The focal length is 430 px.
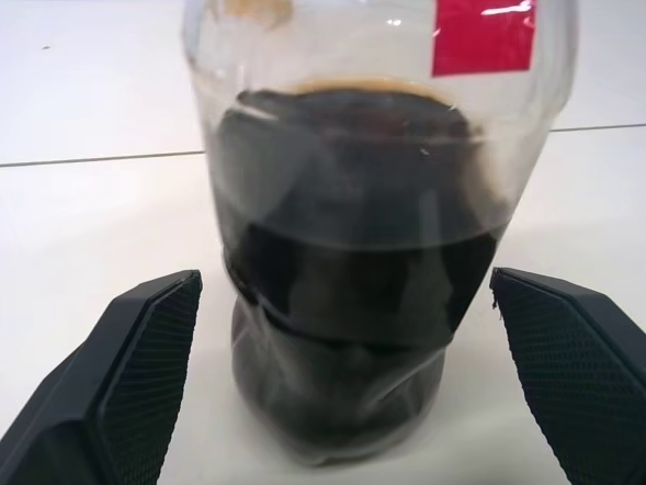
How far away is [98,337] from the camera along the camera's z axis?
0.068 m

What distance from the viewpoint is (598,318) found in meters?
0.073

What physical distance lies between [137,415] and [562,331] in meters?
0.073

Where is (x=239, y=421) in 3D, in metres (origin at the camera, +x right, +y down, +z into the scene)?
(-0.023, 0.050, 0.119)

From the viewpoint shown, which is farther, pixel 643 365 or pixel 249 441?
pixel 249 441

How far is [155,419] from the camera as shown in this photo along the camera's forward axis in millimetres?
74

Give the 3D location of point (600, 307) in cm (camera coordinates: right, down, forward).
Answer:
(4.9, 1.1, 7.6)

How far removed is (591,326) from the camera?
0.235ft

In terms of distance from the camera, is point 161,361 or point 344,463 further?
point 344,463

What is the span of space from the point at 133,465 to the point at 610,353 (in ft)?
0.248

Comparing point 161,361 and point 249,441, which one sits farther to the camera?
point 249,441

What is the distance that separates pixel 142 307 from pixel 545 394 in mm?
75

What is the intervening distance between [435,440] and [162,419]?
75 millimetres

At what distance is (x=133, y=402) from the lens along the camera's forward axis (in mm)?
66

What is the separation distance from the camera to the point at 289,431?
0.365 feet

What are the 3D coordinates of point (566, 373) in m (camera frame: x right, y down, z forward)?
(0.042, 0.023, 0.075)

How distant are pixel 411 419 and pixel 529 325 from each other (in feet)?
0.153

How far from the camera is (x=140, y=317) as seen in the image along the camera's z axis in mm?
72

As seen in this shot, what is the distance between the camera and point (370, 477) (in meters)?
0.114

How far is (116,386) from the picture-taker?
61 millimetres
